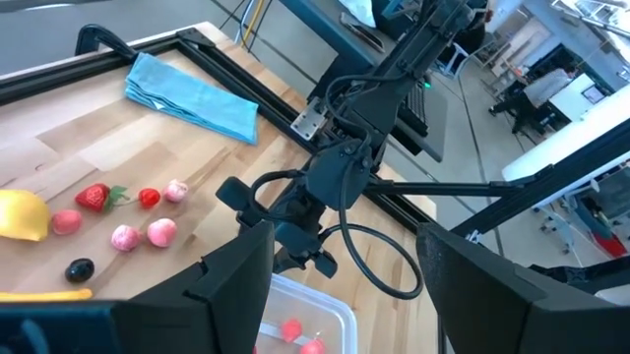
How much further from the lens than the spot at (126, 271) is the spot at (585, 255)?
3262 mm
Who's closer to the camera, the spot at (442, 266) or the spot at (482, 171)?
the spot at (442, 266)
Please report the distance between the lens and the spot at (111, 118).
461 mm
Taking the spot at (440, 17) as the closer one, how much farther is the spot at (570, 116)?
4148 mm
